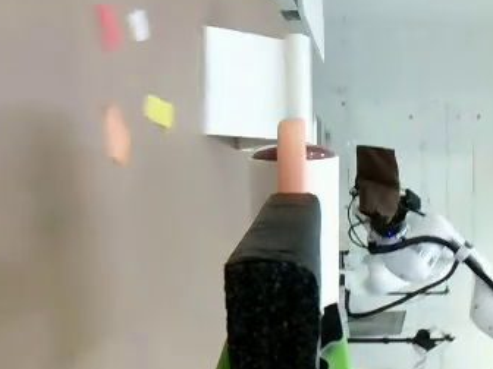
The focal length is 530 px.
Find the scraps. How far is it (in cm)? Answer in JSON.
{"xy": [118, 132], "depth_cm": 31.6}
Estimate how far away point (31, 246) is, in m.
0.228
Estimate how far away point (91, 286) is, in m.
0.279
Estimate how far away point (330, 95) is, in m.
4.165
